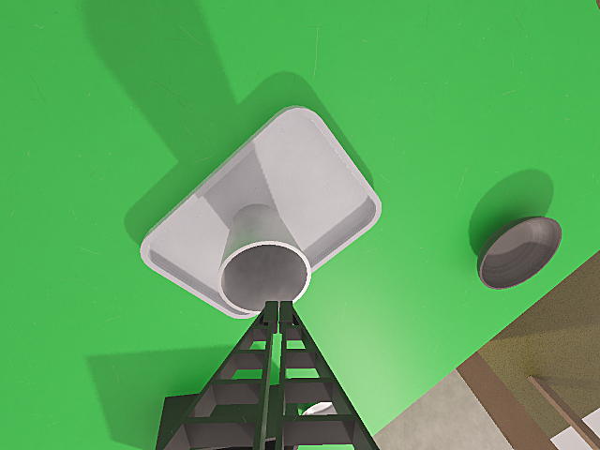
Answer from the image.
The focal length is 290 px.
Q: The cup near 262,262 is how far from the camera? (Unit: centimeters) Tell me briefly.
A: 28.4 cm.
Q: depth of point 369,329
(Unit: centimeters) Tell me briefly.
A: That's 42.2 cm.
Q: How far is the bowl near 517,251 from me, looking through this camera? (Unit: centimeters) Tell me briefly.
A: The depth is 39.7 cm.
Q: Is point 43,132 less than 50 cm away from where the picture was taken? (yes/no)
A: yes
